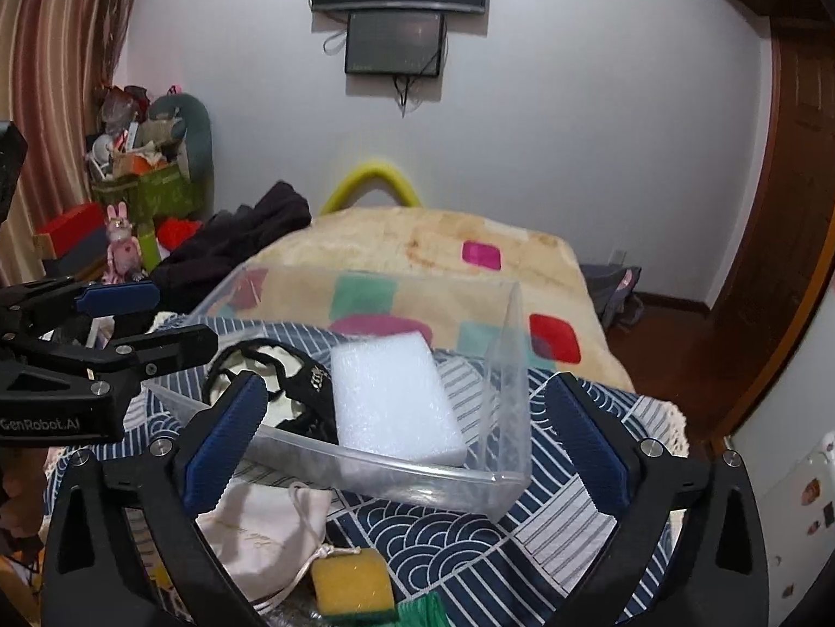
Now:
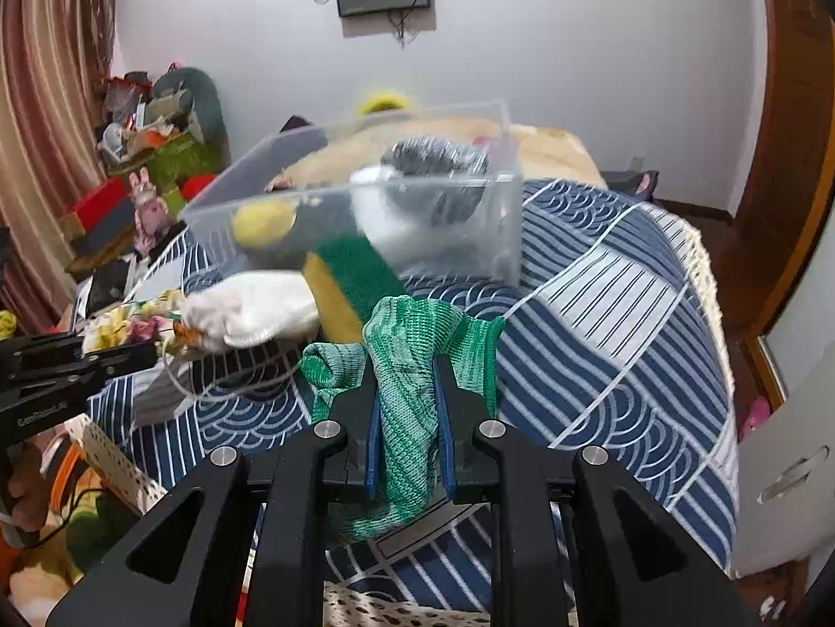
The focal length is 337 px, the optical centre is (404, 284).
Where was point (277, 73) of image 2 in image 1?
[273, 120]
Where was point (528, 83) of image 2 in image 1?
[524, 169]
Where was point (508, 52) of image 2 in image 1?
[509, 135]
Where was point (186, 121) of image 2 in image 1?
[175, 152]
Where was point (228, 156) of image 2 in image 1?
[211, 198]
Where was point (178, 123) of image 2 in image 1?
[167, 153]
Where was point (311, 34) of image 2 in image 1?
[313, 85]
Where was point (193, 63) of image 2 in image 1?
[192, 90]
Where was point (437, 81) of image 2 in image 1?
[431, 156]
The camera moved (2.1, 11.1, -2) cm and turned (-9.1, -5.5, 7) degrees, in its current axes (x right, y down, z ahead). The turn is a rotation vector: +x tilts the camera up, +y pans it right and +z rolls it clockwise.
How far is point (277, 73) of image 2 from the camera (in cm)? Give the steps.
Match in image 1: (273, 120)
Lens distortion: too large to triangulate
Estimated depth ≈ 130.4 cm
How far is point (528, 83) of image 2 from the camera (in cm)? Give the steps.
Match in image 1: (524, 169)
Lens distortion: too large to triangulate
Estimated depth ≈ 121.6 cm
